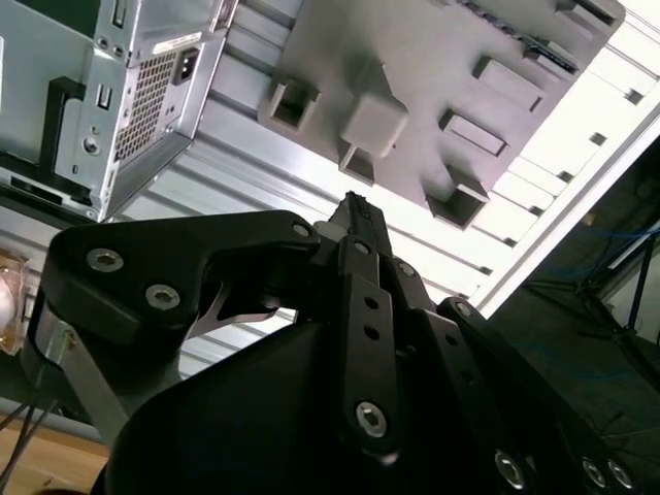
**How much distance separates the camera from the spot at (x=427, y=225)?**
Approximately 15.9 inches.

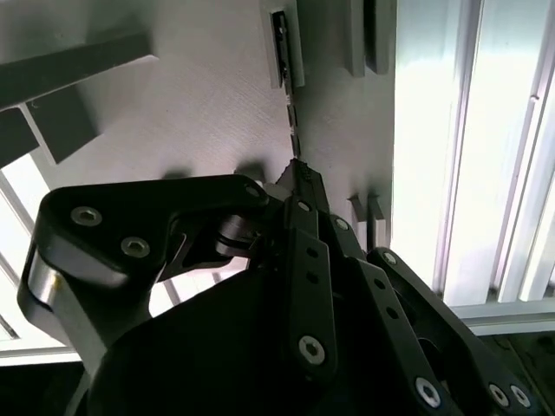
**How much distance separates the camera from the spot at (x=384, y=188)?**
Approximately 7.9 inches.

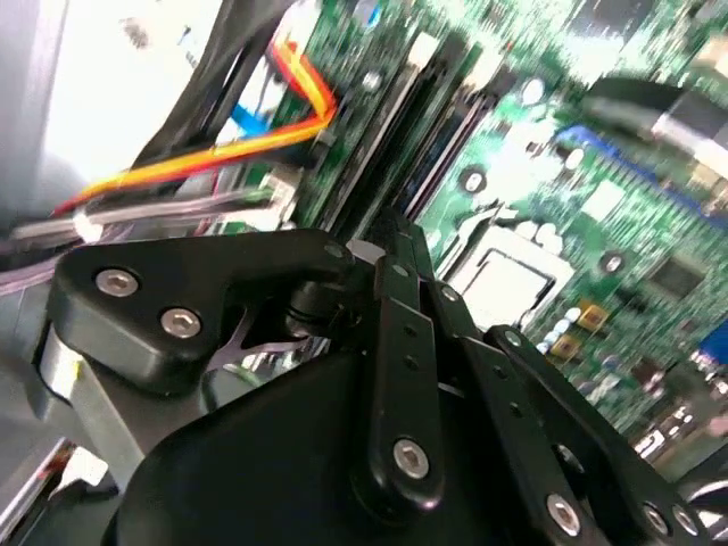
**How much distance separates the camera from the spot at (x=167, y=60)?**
Approximately 4.9 inches.

